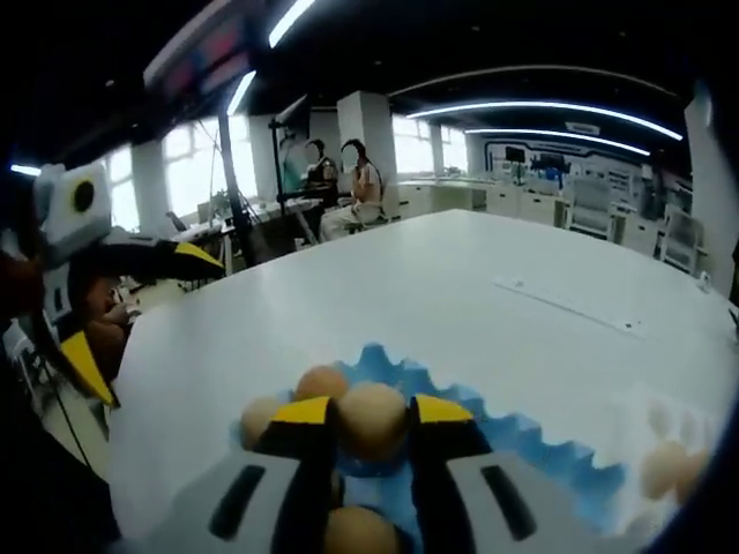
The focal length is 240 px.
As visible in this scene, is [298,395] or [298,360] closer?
[298,395]

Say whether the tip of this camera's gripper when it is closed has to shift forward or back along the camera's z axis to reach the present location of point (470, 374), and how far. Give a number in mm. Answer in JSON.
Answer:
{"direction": "forward", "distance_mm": 70}

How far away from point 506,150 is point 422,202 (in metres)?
3.05

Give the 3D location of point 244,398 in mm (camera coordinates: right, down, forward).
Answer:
(-121, 108, 188)

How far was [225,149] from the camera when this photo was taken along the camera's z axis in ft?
1.75

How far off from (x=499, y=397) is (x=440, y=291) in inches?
7.74

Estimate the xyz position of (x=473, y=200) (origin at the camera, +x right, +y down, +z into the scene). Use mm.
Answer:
(1476, -1235, 3163)

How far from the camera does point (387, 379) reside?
185 millimetres

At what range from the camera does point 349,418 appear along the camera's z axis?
0.322ft

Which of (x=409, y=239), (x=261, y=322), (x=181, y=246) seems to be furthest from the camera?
(x=409, y=239)

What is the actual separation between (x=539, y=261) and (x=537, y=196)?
203.1 cm

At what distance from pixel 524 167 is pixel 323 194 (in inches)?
185.70

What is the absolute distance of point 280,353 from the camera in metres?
0.25

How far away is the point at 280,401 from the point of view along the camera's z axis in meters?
0.14

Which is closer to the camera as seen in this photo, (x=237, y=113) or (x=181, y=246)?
(x=181, y=246)

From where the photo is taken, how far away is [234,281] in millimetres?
463

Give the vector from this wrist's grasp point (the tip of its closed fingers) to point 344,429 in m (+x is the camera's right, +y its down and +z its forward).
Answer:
(-0.024, 0.011, -0.031)

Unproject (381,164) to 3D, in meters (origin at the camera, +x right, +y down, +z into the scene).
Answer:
(0.162, -2.166, 3.976)

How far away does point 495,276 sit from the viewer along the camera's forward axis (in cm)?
37.3

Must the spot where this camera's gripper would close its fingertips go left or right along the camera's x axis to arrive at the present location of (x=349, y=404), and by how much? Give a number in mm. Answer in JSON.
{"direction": "left", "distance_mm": 22}

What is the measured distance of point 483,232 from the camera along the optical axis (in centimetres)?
62.1

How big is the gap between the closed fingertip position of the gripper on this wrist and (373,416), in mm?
33

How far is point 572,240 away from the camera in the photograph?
0.53 meters

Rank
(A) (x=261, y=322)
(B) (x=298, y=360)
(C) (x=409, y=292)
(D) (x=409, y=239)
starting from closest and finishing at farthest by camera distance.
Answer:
(B) (x=298, y=360) < (A) (x=261, y=322) < (C) (x=409, y=292) < (D) (x=409, y=239)

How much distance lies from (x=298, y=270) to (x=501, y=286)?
37.7 cm

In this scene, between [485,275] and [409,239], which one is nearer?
[485,275]

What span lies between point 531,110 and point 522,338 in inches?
243.70
